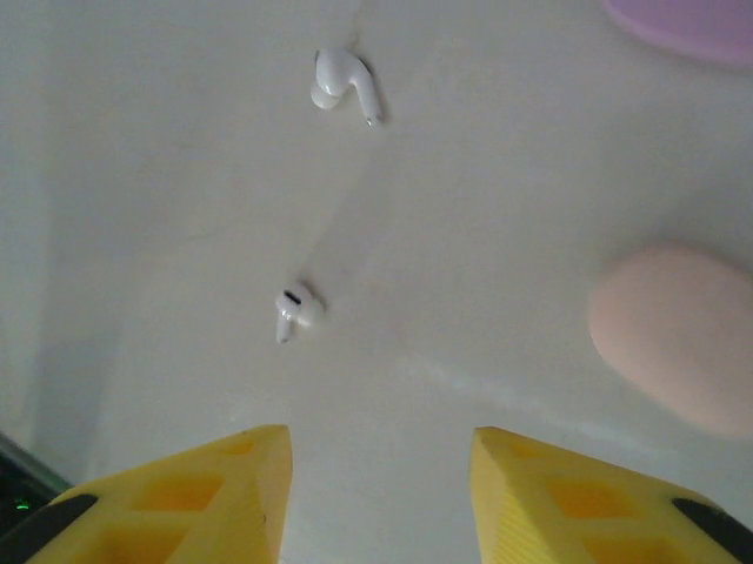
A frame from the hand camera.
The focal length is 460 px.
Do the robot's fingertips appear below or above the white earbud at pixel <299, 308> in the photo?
Below.
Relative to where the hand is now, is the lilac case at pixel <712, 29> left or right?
Right.
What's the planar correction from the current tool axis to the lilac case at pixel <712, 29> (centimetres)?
7.8 centimetres right / 7.7 centimetres up.
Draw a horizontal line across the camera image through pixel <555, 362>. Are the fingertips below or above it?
Below.
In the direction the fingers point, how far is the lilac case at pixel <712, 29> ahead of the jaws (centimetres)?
5.5 centimetres.
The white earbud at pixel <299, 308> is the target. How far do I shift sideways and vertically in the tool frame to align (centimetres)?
3.5 centimetres left / 2.9 centimetres down.
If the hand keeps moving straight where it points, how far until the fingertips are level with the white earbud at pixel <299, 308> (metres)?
0.106 metres.
